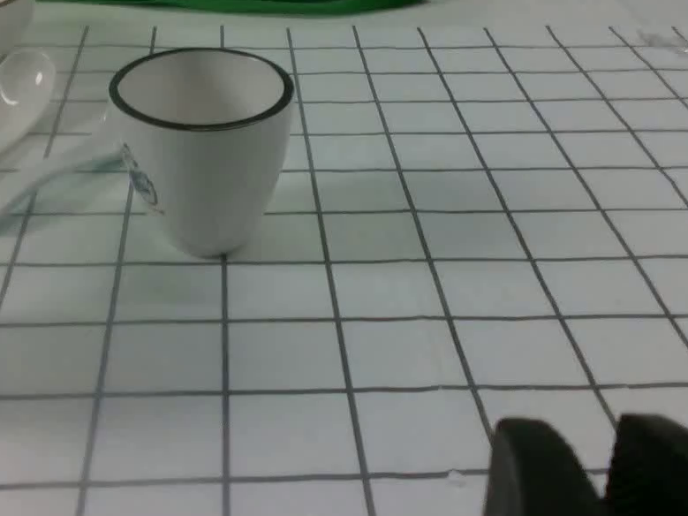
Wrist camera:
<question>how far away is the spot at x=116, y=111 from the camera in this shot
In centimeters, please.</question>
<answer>Maybe 31.0 centimetres.</answer>
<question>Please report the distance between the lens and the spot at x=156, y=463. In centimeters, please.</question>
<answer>Roughly 27.1 centimetres.</answer>
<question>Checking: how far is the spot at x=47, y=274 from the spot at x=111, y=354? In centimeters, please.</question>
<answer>My estimate is 6.0 centimetres.</answer>
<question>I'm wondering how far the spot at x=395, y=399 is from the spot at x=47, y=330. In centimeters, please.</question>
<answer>14.1 centimetres or so.</answer>
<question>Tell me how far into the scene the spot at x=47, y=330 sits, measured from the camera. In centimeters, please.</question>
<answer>That's 31.5 centimetres.</answer>
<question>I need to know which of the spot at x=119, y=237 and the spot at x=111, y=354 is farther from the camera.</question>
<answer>I'd go with the spot at x=119, y=237.</answer>
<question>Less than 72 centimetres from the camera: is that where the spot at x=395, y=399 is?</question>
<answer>Yep.</answer>
